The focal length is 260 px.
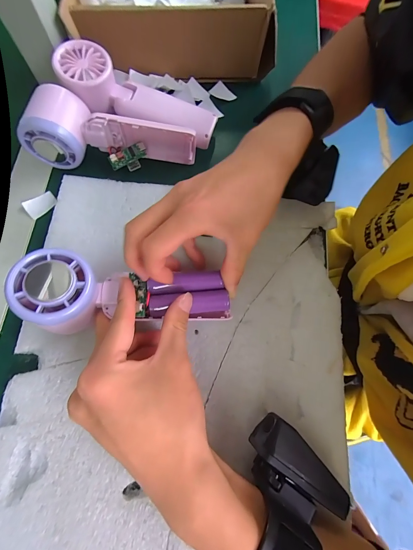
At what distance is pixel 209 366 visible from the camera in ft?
0.735

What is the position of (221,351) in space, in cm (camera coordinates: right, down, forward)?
(1.3, 6.7, 22.7)

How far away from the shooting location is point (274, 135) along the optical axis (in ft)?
0.657

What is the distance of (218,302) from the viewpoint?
0.216 meters

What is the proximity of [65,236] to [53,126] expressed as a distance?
99mm

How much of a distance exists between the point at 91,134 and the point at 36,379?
23.2 cm

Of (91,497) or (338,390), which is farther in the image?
(338,390)

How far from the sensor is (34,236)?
261mm

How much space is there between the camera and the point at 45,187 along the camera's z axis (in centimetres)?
27.6

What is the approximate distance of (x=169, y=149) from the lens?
28.2 cm

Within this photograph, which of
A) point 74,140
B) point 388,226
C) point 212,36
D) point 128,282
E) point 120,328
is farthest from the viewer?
point 212,36

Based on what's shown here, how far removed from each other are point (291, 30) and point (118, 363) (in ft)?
2.213

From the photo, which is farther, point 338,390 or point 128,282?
point 338,390

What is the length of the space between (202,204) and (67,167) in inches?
7.49

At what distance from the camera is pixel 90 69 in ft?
0.829

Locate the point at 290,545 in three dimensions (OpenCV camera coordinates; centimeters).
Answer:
(4.5, 14.5, 13.8)

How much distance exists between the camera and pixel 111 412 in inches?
5.65

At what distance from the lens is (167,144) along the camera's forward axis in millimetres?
278

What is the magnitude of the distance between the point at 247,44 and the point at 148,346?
33.9 cm

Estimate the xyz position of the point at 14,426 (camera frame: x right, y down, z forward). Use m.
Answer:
(-0.151, 0.119, 0.203)

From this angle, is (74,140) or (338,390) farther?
(74,140)

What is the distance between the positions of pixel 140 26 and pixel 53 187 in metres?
0.186

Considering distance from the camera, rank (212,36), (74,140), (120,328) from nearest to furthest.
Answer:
(120,328)
(74,140)
(212,36)
